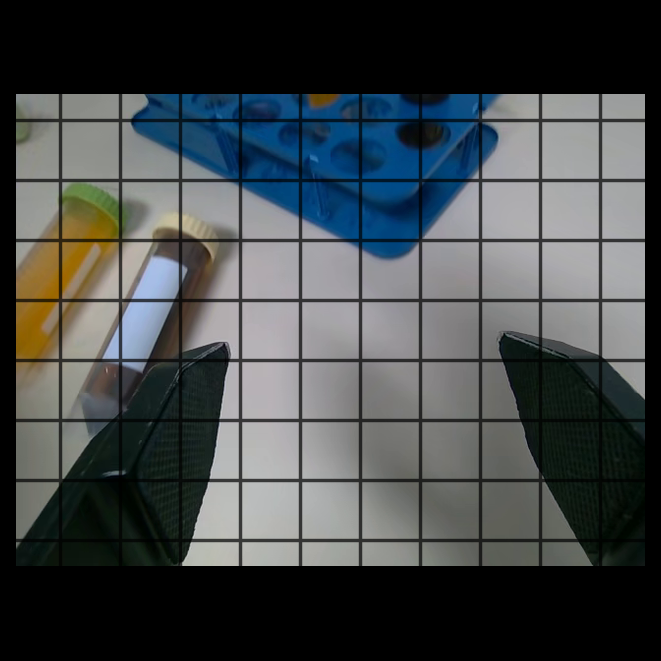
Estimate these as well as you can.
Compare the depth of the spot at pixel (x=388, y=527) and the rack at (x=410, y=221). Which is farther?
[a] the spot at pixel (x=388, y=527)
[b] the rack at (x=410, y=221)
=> [b] the rack at (x=410, y=221)
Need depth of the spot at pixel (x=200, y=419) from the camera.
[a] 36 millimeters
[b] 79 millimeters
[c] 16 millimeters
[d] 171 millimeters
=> [b] 79 millimeters
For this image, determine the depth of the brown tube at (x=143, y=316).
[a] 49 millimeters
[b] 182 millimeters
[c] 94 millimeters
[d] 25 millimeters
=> [b] 182 millimeters
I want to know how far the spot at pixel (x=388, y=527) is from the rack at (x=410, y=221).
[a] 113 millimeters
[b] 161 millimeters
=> [b] 161 millimeters
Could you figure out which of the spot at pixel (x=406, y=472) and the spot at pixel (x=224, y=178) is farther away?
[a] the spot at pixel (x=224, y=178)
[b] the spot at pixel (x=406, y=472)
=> [a] the spot at pixel (x=224, y=178)
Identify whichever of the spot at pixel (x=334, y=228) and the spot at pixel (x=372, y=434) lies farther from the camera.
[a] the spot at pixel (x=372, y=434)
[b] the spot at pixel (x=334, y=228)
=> [b] the spot at pixel (x=334, y=228)
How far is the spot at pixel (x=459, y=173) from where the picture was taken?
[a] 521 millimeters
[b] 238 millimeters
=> [b] 238 millimeters
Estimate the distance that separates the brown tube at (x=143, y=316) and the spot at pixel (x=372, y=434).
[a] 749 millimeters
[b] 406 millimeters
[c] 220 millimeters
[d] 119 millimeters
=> [d] 119 millimeters
